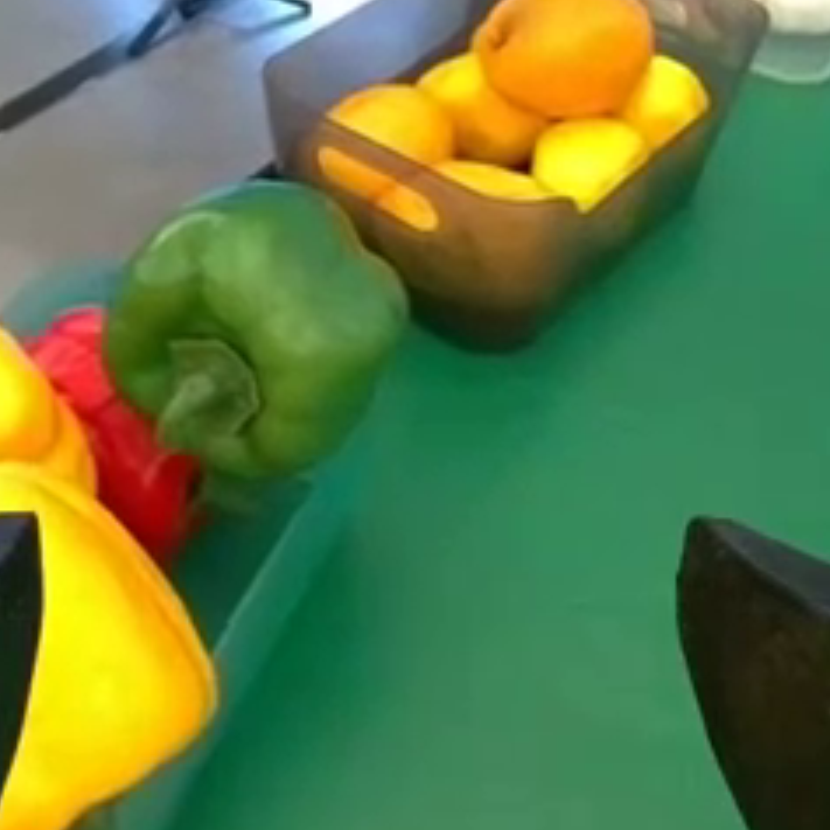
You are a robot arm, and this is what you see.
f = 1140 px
**Question:** To pick up the green pepper @ (260, 309), how wide is it across? Use mm. Reply in plain English.
**Answer:** The green pepper @ (260, 309) has a width of 72 millimeters.

